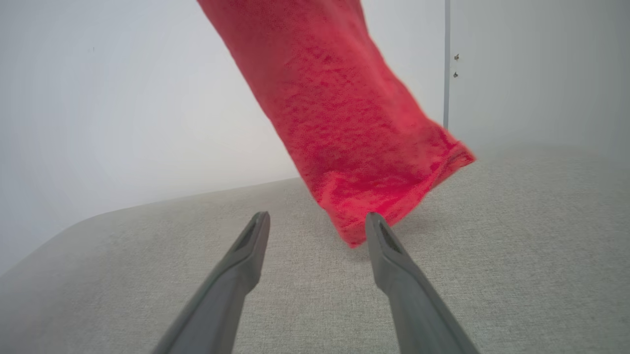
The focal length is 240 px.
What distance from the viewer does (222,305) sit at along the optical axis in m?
0.066

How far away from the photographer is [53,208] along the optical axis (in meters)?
0.826

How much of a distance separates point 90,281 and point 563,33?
3.197 feet

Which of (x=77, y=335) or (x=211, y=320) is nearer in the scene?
(x=211, y=320)

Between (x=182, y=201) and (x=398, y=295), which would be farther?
(x=182, y=201)

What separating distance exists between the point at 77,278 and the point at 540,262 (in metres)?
0.551

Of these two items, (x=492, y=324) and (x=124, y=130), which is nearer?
(x=492, y=324)

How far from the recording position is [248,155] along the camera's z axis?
66.2 cm

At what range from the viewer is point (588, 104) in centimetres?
55.4

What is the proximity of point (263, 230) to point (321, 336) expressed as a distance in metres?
0.135

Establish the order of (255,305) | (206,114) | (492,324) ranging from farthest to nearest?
(206,114)
(255,305)
(492,324)

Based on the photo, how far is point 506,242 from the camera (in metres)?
0.222

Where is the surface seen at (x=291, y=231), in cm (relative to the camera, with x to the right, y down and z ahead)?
(-3.1, 4.5, 30.1)

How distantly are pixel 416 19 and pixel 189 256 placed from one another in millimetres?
594

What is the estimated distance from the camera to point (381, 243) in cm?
8.9

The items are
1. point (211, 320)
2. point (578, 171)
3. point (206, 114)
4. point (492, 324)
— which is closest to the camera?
point (211, 320)

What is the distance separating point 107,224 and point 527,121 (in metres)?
0.999

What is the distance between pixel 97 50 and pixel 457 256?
829 mm

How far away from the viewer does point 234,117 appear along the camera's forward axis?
0.612 m

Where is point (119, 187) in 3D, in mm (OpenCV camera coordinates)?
(-625, -22, 754)

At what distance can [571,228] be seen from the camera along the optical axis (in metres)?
0.218

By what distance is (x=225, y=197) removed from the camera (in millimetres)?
448

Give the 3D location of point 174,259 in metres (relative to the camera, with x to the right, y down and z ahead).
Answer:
(-0.182, 0.083, 0.309)
